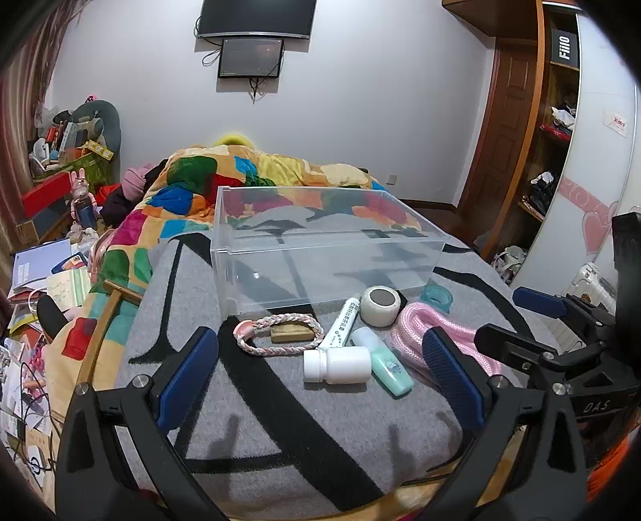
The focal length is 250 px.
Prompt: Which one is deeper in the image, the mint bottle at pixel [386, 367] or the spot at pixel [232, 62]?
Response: spot at pixel [232, 62]

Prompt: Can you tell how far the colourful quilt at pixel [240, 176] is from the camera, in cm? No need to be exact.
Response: 73

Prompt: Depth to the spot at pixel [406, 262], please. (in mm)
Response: 259

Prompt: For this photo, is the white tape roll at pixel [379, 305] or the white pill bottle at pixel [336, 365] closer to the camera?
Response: white pill bottle

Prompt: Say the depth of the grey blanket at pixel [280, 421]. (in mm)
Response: 141

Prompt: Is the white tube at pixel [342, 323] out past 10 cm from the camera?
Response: Yes.

